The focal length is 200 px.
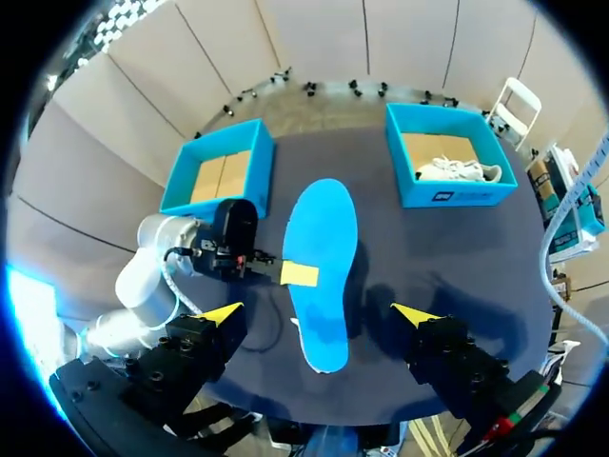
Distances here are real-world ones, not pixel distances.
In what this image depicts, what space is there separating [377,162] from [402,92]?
190.6cm

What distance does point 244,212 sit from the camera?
0.256m

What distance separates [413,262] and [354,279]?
166 millimetres

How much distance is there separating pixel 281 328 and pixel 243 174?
52.9 centimetres

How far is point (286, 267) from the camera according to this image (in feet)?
0.704

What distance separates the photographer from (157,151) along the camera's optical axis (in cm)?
135.8

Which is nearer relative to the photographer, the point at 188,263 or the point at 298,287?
the point at 298,287

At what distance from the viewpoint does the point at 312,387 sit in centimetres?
43.3

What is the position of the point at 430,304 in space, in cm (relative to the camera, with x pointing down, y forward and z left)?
(18.4, 44.7, -29.7)

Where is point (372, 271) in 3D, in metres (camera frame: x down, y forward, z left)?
(0.097, 0.502, -0.142)

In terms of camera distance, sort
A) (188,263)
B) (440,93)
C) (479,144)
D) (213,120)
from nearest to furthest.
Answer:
(188,263) → (479,144) → (440,93) → (213,120)

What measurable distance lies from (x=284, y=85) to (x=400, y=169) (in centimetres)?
241.9

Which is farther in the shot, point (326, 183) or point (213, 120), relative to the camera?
point (213, 120)

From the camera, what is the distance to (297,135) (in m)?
0.684

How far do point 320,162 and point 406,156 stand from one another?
0.293m

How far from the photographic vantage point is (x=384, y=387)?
0.399 meters

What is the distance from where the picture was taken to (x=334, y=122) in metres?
1.680

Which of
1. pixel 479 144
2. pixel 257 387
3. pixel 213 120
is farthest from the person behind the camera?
pixel 213 120

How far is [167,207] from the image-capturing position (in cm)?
56.7

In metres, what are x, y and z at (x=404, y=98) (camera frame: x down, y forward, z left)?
(-1.473, 1.662, -0.944)

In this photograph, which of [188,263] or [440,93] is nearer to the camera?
[188,263]

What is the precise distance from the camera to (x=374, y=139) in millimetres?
622

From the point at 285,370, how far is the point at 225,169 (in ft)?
2.374
